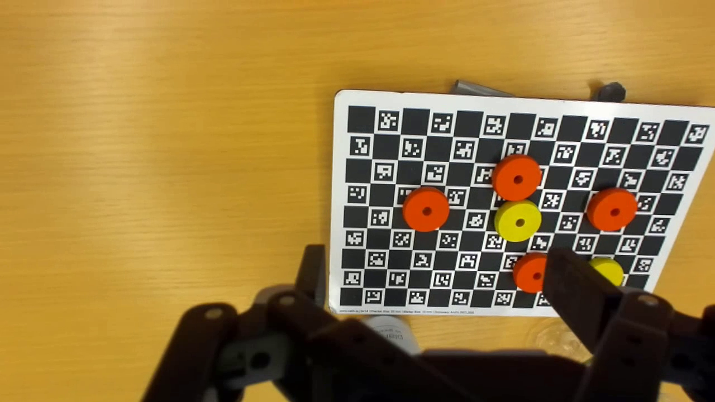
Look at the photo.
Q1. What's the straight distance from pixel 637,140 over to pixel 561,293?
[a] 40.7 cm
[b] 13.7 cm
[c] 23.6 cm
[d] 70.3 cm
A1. [c]

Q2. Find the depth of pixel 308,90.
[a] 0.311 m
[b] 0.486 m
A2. [a]

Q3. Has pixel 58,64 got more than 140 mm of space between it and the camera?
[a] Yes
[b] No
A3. [a]

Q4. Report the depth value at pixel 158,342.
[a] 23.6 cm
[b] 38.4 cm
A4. [b]

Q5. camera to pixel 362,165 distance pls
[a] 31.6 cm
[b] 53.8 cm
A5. [a]

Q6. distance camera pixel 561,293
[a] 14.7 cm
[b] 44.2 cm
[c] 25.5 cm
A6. [a]

